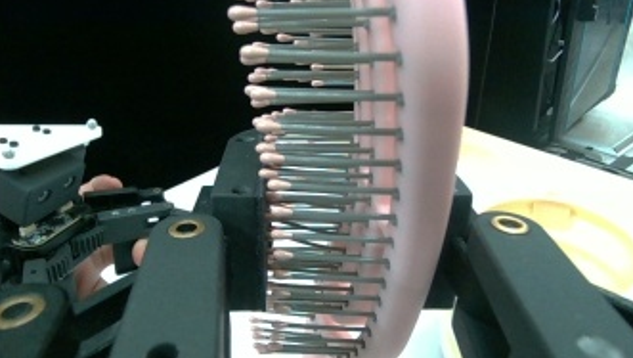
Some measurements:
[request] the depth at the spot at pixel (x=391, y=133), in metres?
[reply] The camera is 0.070 metres from the spot at pixel (x=391, y=133).
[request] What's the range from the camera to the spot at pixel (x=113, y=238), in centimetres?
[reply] About 24.3 centimetres.
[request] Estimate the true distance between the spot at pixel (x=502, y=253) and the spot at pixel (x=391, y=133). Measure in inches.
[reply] Best guess: 1.1 inches.
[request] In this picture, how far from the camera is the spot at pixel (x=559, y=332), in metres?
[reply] Depth: 0.056 metres.
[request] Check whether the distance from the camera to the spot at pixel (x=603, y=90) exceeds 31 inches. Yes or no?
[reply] Yes
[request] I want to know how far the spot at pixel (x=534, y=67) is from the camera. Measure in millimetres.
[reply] Roughly 1403 millimetres.
